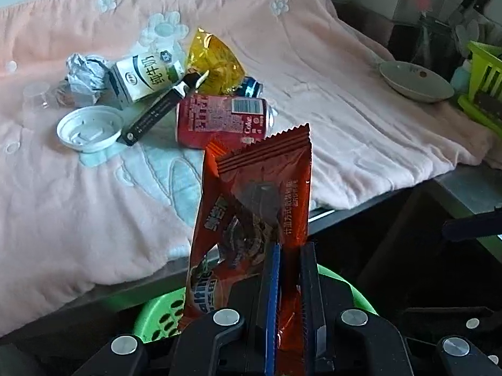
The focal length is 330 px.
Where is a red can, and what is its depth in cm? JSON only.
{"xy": [239, 119], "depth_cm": 37.0}
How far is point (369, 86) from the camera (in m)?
0.657
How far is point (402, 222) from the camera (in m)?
0.568
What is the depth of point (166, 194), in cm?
33.2
